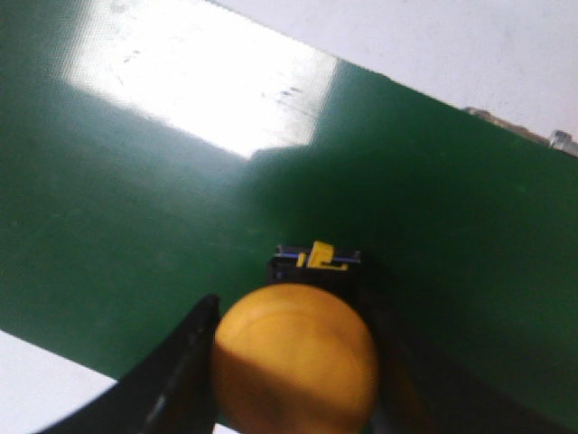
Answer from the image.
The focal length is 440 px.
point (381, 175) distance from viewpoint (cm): 17
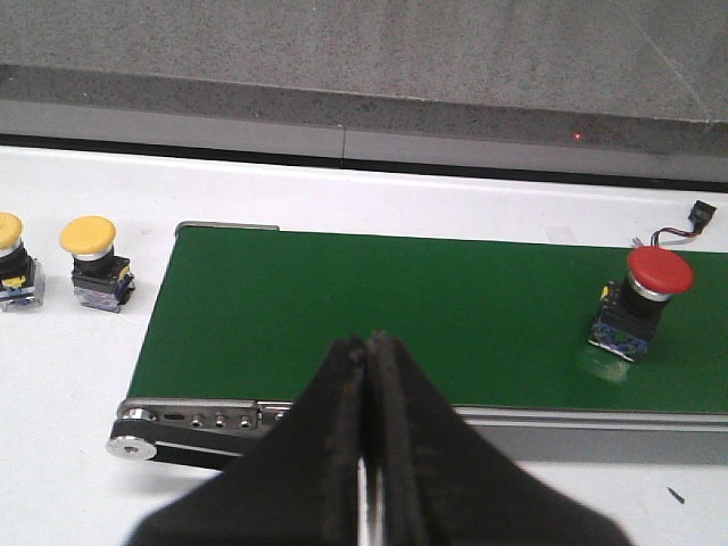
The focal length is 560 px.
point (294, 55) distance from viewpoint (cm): 59
